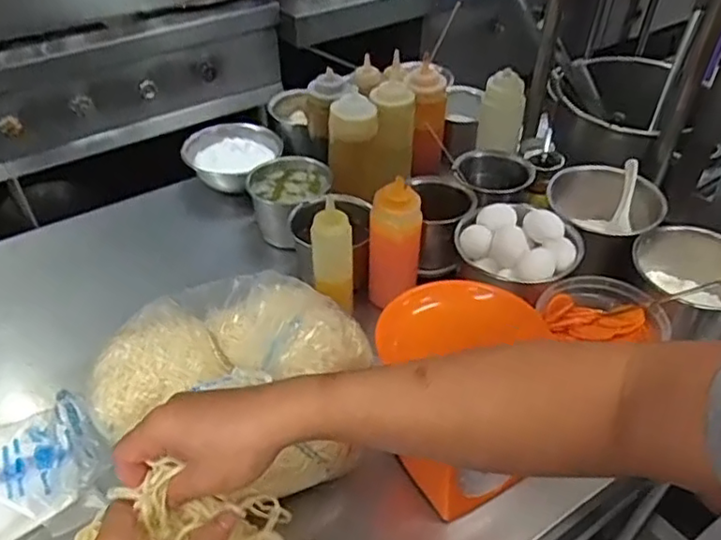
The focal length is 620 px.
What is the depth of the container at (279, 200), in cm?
92.6
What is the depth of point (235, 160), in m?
0.985
